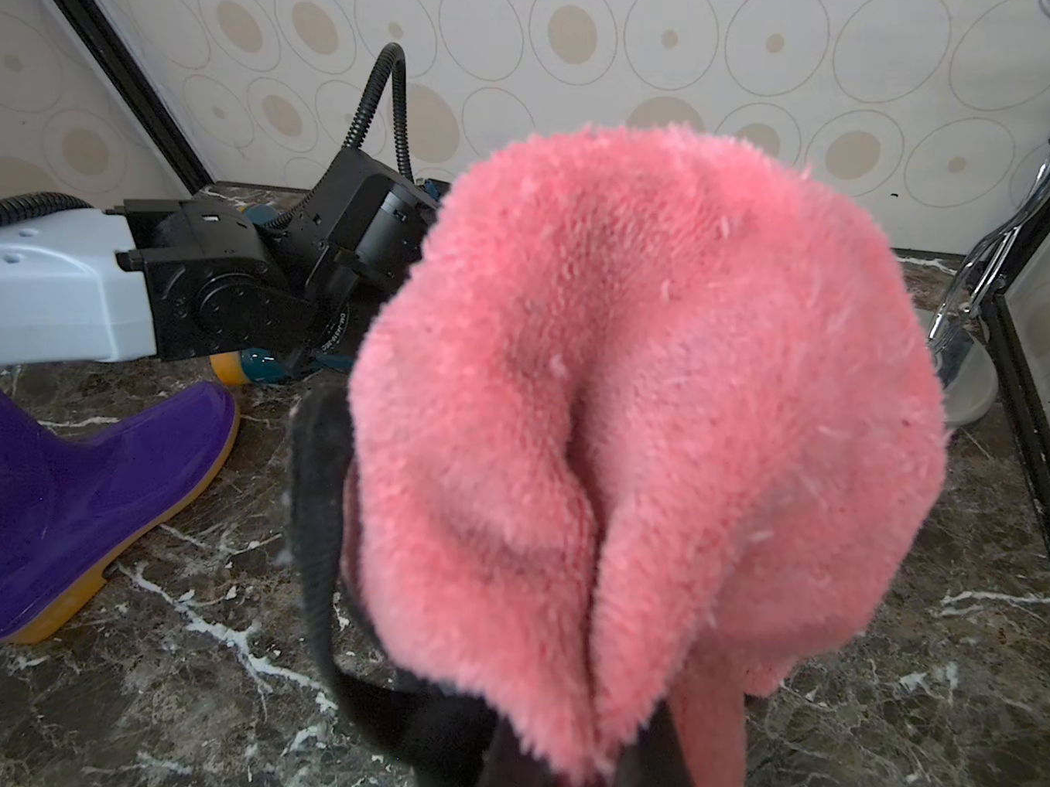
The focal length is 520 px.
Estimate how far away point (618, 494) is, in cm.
7.4
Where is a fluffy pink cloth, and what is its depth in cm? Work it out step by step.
Pixel: (647, 400)
Edge pixels: (389, 304), (883, 593)
Size in the image = sqrt((883 - 389)^2 + (593 - 304)^2) = 572 px
Real size ≈ 9.0 cm
Distance = focal length * real size / size in the image = 520 * 9.0 / 572 = 8.2 cm
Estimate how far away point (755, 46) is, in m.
0.556
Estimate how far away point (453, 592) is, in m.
0.069
